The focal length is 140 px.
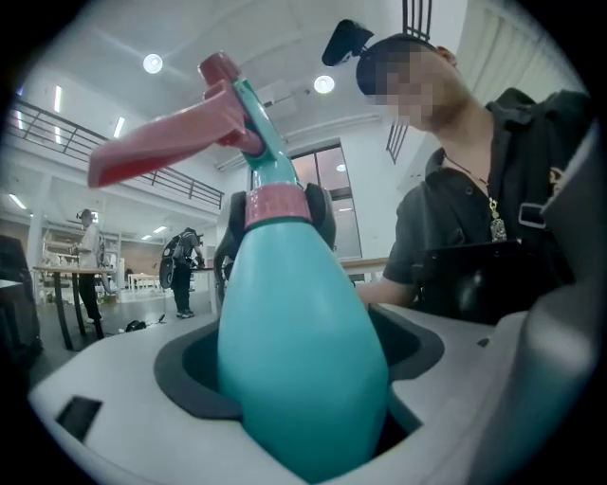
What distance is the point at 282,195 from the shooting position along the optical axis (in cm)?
8.7

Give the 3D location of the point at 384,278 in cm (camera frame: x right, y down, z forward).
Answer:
(20.7, 10.1, 33.7)

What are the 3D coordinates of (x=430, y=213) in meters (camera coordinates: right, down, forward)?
(0.241, -0.052, 0.221)

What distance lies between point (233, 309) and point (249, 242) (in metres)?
0.034

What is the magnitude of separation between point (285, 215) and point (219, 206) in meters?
5.773

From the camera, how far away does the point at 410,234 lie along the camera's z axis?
27.3 cm

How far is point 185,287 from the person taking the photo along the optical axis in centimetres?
153.4

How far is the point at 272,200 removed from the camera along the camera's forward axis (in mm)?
85

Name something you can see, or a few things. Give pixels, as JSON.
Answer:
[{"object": "trigger", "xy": [160, 146]}]

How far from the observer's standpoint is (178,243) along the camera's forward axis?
150.2 centimetres

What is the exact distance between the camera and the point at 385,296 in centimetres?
30.6

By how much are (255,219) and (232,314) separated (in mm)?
53

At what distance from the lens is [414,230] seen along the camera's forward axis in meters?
0.261

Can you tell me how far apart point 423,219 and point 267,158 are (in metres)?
0.300

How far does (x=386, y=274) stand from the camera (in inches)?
13.31
